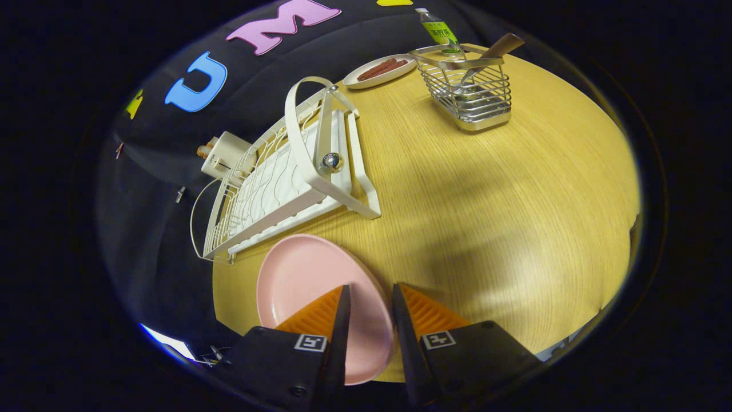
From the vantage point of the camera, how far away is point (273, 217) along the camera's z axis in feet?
0.504

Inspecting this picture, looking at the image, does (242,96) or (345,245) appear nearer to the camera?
(345,245)

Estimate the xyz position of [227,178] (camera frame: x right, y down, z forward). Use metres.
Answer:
(-0.397, -0.112, 0.404)

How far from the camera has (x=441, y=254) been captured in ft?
0.457

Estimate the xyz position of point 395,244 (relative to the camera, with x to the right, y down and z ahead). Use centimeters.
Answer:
(2.3, 3.2, 16.8)

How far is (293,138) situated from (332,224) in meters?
0.135

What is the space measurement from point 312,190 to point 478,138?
0.560 ft

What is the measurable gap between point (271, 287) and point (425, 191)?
0.759 feet

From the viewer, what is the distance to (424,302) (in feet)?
0.354

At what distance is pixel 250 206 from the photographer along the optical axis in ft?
1.152

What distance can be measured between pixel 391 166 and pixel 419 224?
0.088 m

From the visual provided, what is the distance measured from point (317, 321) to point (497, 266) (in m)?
0.129

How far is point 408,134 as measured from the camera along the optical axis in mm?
215

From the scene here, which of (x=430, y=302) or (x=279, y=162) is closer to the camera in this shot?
(x=430, y=302)

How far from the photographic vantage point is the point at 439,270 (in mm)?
135

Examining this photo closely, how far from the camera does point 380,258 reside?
16.9 cm

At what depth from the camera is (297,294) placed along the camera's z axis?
0.188 metres

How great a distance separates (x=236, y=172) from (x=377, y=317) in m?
0.545

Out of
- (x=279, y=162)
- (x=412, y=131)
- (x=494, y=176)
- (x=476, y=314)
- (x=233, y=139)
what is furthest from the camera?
(x=233, y=139)

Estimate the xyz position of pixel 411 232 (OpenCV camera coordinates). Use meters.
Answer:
(0.036, 0.019, 0.163)

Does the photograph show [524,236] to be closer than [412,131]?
Yes

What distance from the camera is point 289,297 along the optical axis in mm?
193

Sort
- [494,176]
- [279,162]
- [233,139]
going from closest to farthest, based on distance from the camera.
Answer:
1. [494,176]
2. [279,162]
3. [233,139]
